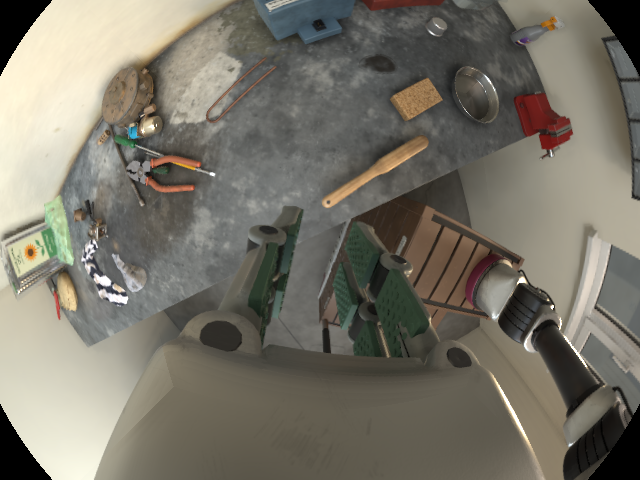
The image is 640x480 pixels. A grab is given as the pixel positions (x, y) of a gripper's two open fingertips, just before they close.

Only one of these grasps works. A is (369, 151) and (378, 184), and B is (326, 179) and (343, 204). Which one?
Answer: A

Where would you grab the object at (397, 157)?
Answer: [[369, 159], [381, 179]]

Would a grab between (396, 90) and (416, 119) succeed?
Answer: Yes

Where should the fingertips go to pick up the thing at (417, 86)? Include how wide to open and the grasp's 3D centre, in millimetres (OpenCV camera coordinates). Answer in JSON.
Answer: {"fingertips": [[404, 85], [425, 115]], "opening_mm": 82, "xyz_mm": [212, -311, 380]}

